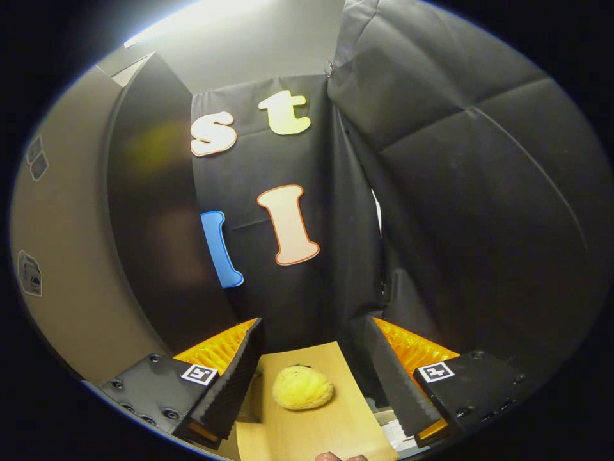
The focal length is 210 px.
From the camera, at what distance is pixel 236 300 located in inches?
27.69

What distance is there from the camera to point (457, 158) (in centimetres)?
23.4

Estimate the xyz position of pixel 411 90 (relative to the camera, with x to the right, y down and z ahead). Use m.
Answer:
(0.182, -0.287, 0.254)

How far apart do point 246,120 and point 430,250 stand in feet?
2.613

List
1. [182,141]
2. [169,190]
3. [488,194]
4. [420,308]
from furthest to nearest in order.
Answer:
[420,308], [182,141], [169,190], [488,194]

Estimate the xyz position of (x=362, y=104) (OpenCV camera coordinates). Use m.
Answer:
(0.151, -0.404, 0.469)

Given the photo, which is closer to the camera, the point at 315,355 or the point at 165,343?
the point at 165,343

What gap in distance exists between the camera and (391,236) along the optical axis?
65.7 cm

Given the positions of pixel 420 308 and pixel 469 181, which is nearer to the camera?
pixel 469 181

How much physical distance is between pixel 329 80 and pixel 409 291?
40.34 inches

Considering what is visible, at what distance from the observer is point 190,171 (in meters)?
0.445

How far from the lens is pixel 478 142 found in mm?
179

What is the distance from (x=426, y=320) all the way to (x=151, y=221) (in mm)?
803

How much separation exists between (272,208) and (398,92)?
0.551 meters

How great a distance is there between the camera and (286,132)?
697 mm

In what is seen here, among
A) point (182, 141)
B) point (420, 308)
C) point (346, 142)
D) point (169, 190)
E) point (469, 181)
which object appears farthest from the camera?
point (346, 142)

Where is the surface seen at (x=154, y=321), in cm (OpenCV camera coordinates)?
(-21.4, 13.9, 20.3)

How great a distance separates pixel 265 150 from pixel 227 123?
0.694 ft

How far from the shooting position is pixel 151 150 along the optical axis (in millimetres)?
270

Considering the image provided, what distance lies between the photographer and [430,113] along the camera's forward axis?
244 millimetres

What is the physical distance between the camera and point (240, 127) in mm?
678

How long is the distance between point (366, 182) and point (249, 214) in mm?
425

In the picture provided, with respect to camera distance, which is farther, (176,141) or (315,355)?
(315,355)
